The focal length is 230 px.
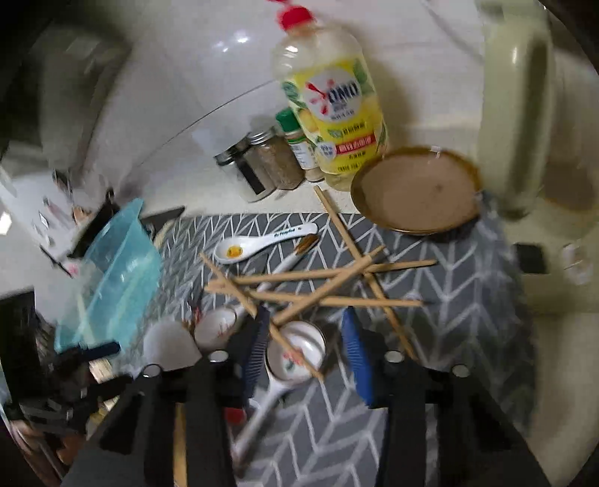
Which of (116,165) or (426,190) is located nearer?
(426,190)

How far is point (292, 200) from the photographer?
320mm

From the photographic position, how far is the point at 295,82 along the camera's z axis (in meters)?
0.178

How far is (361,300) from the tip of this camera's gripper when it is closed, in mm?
55

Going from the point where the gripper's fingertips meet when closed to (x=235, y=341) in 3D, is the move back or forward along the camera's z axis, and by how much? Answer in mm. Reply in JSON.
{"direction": "back", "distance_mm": 42}

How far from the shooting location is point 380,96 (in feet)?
0.774

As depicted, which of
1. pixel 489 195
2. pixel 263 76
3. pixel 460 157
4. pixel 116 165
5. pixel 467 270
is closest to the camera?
pixel 489 195

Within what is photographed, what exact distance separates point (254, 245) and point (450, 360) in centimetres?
24.4

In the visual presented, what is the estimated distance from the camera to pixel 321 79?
170 mm

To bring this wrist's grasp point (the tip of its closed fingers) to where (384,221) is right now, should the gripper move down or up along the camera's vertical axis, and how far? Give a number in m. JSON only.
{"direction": "up", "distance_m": 0.065}

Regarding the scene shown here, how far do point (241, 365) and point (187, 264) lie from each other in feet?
1.035

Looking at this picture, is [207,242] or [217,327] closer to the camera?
[217,327]

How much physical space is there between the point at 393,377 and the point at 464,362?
105mm

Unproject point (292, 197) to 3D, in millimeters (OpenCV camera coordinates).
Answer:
(-19, -80, 325)

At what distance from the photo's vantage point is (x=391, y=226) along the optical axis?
7.40 inches

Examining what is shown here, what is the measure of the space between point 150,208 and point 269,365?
2.585 ft

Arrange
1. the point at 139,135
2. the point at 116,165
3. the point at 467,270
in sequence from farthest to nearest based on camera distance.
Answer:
1. the point at 116,165
2. the point at 139,135
3. the point at 467,270

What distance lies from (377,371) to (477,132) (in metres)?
0.302

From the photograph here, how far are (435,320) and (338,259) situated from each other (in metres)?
0.110

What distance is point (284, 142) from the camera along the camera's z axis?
294 millimetres

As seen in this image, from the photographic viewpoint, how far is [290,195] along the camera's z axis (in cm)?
33.0

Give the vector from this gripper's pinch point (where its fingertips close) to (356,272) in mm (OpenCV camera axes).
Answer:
(39, -21, 48)

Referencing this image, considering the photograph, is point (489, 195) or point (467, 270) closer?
point (489, 195)

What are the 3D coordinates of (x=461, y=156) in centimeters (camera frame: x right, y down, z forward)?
(16.8, -10.4, 19.1)

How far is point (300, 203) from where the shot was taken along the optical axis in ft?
1.010

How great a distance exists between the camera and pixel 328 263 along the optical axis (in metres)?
0.227

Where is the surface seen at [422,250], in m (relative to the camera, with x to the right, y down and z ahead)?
(0.106, -0.002, 0.190)
